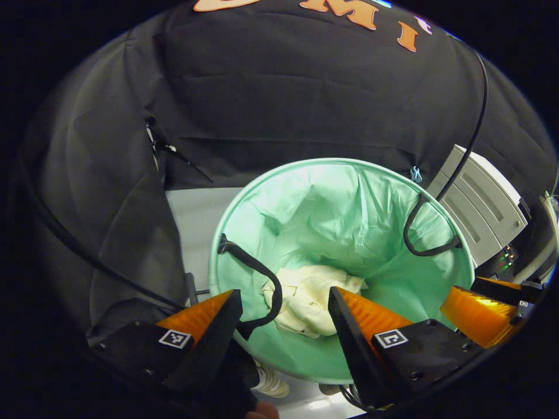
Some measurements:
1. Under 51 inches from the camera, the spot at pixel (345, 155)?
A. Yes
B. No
A
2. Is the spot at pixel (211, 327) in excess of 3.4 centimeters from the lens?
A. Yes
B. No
A
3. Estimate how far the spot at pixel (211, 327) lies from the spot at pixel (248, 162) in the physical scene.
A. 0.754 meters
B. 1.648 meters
A
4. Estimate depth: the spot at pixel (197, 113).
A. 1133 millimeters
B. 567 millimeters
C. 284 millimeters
B
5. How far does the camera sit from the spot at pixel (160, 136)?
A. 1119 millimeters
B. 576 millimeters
B
